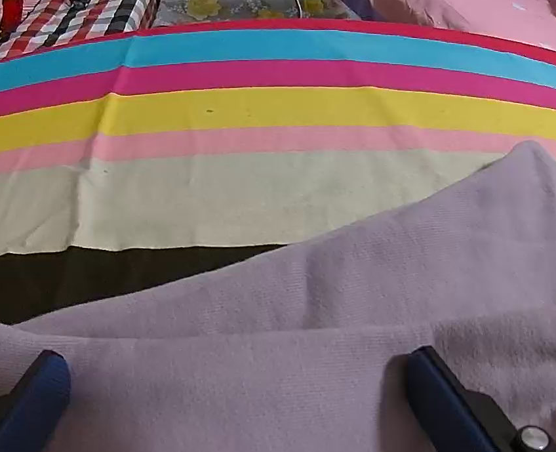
Please verify whether the lens is less than 10 centimeters from the striped blanket @ column 240, row 119. Answer yes or no.
no
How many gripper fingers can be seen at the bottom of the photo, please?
There are two gripper fingers at the bottom.
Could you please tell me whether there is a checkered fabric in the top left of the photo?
Yes, there is a checkered fabric in the top left.
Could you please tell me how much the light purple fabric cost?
Sorry, the photo can't show that.
Is the spot at pixel column 330, row 46 farther from the camera than the spot at pixel column 357, row 118, or is it the other way around?
the spot at pixel column 330, row 46
